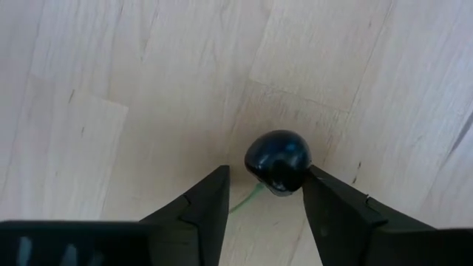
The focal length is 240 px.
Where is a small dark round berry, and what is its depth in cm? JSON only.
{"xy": [278, 162], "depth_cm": 9.0}
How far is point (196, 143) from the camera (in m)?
0.105
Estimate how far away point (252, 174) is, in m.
0.097
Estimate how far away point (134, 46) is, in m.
0.100
